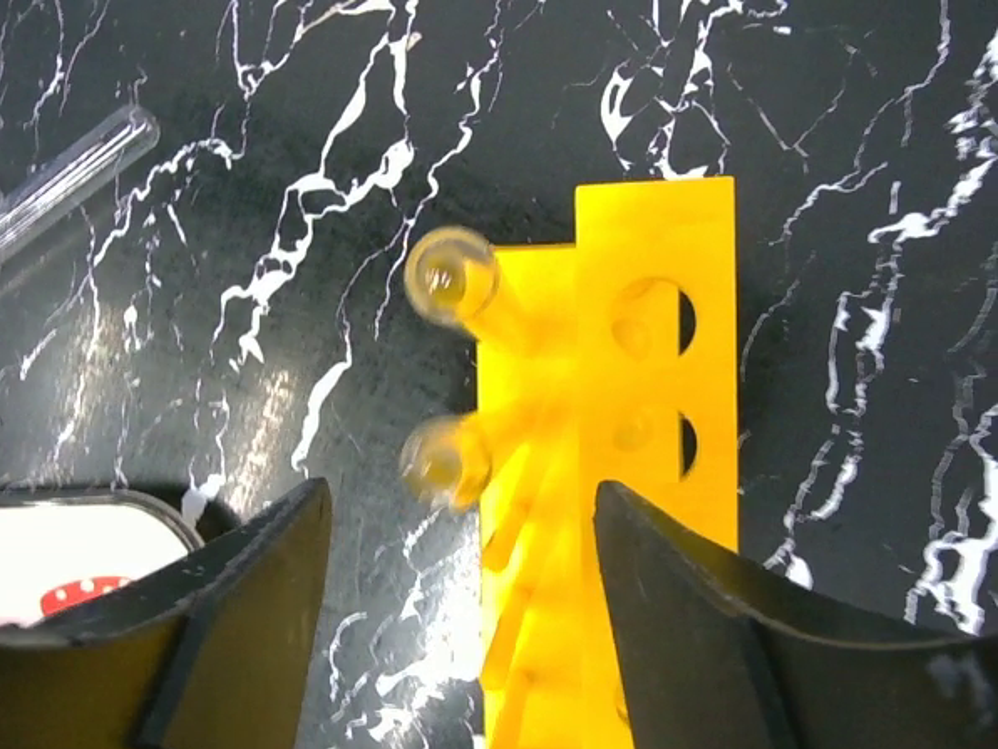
How far does the yellow rack at pixel (657, 268) sit to either side of the jaws (mm)? Count right as positive.
+49

how far do I still have to push forward to be even with the thin tubes at pixel (41, 181)
Report lengths in mm.
175

How much lateral travel brings the tool tip in line with the thin tubes at pixel (41, 181) (mm)? Positive means right.
-182

If the gripper moves 70 millimeters in the direction it points, is it still short of the yellow rack at pixel (657, 268), or not? Reply YES or NO.
NO

